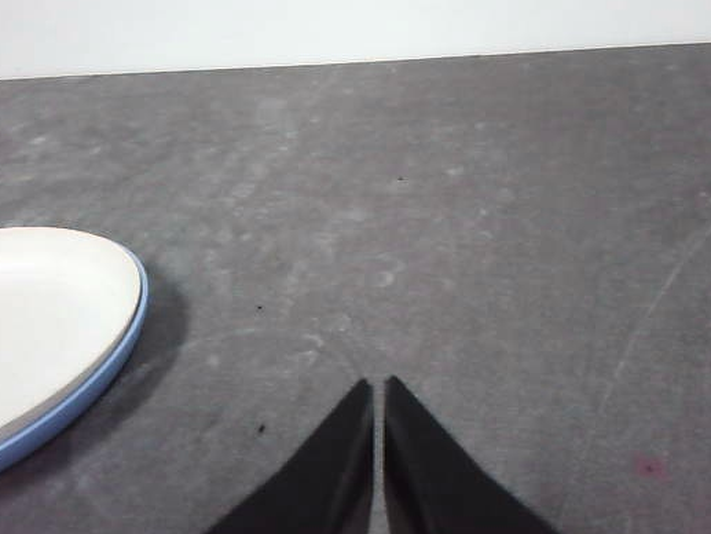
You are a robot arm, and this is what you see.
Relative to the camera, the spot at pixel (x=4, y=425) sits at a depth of 249 millimetres.
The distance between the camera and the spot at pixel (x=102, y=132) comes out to 615 millimetres.
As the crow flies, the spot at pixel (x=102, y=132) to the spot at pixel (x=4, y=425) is 428 millimetres.
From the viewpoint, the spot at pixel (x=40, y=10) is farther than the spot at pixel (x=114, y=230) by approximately 307 millimetres.
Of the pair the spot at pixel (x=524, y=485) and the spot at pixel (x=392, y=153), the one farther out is the spot at pixel (x=392, y=153).
